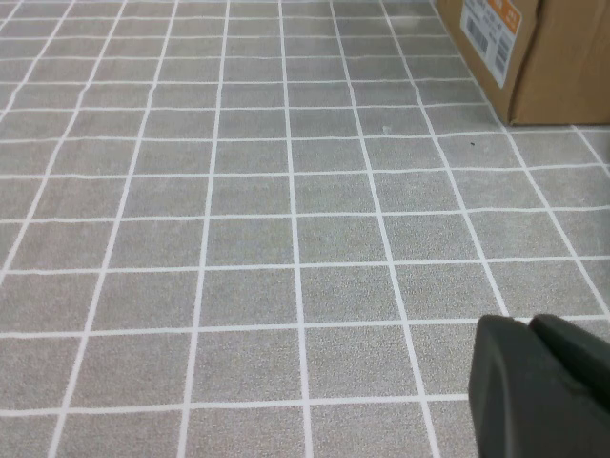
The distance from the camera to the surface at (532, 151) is 381 millimeters.
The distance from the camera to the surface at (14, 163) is 369 millimeters.
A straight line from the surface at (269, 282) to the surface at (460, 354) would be 99 millimeters long.
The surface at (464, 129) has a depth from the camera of 402 millimeters.
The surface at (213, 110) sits 419 millimeters from the camera.
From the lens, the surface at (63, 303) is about 284 millimeters away.
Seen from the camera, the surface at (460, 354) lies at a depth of 263 millimeters.
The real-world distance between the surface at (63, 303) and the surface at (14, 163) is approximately 134 millimeters.
